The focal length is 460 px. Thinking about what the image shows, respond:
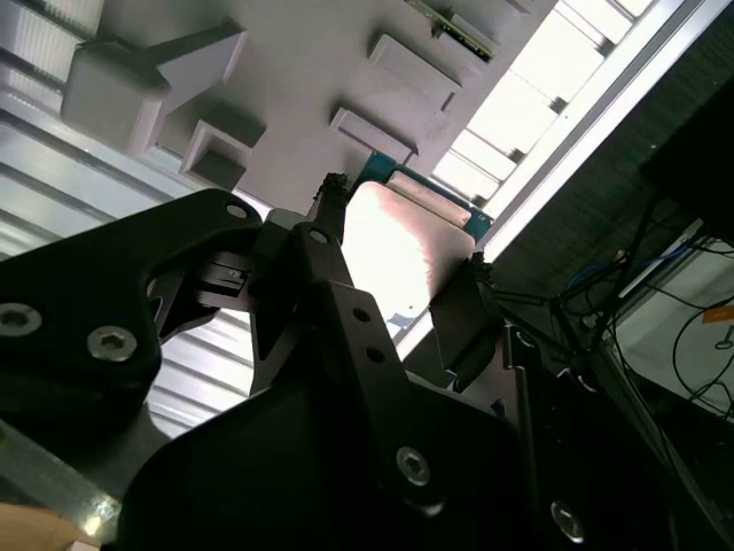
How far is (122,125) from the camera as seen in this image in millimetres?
156

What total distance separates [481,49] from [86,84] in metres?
0.192

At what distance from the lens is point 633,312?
1257 mm

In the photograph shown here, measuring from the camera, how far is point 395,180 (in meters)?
0.132

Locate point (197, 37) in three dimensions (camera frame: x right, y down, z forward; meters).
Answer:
(-0.079, -0.112, 0.214)

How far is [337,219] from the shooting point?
124 mm

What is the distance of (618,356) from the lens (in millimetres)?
1166

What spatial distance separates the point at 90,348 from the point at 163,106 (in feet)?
0.407

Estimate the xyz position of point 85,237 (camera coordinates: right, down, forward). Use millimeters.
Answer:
(-49, -6, 79)

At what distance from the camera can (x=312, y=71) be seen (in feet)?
0.904

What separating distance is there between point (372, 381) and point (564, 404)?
0.050 m

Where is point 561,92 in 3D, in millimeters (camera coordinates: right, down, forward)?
(124, -114, 285)

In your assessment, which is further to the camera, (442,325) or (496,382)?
(442,325)

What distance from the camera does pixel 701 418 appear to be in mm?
1539

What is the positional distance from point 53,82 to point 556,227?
1232 mm

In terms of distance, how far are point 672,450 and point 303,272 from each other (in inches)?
49.62

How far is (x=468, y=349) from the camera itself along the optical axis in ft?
0.424

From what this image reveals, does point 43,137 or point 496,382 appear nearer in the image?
point 496,382

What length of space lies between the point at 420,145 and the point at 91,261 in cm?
25.1

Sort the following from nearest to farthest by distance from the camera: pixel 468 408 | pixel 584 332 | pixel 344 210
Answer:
pixel 468 408, pixel 344 210, pixel 584 332

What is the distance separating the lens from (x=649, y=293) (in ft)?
4.005

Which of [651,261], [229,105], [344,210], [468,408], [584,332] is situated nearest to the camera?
[468,408]

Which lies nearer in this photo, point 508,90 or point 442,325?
point 442,325
